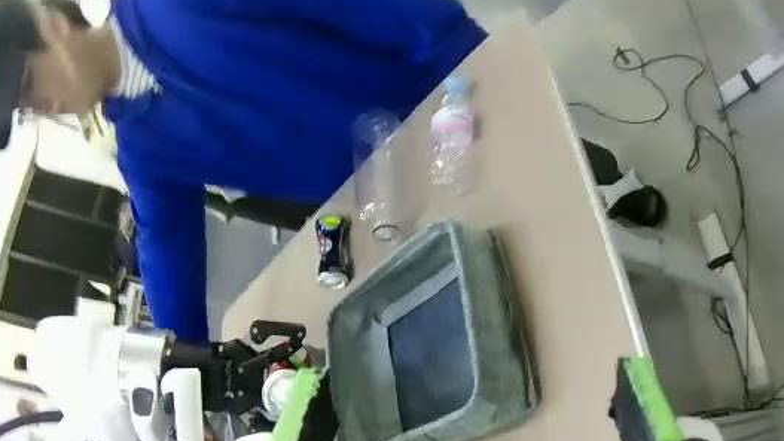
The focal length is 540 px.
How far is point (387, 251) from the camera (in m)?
0.823
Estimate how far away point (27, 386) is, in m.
4.250
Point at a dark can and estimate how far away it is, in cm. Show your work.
Position in the image: (332, 224)
Endpoints: (332, 215), (334, 288)
Apparent size = √((334 − 332)² + (288 − 215)²) = 73 px
Real size ≈ 12.9 cm
Distance from the camera = focal length × real size / apparent size = 540 × 12.9 / 73 = 95.4 cm
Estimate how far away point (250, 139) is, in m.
0.835
